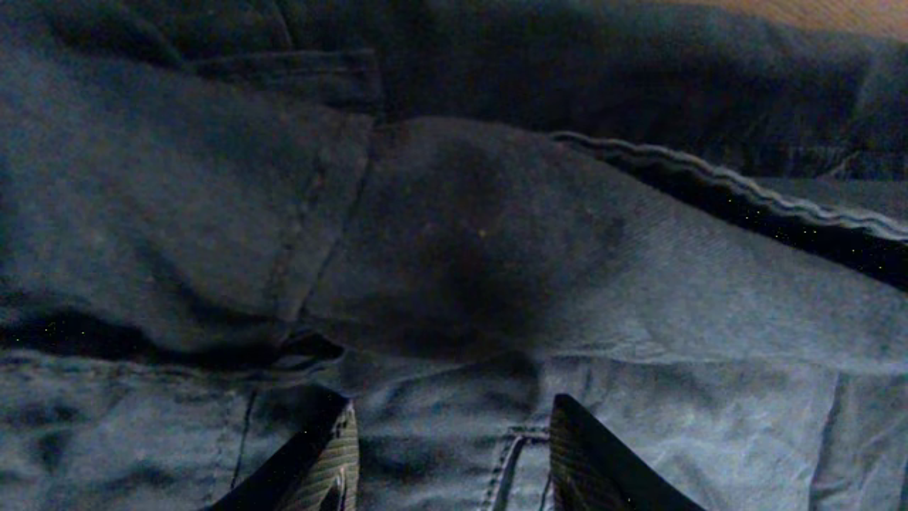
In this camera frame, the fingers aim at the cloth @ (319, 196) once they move up.
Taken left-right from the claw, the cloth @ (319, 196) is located 2 centimetres left.
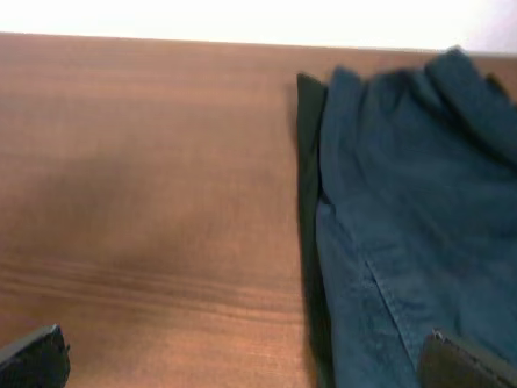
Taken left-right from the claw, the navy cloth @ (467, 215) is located 21 centimetres right.
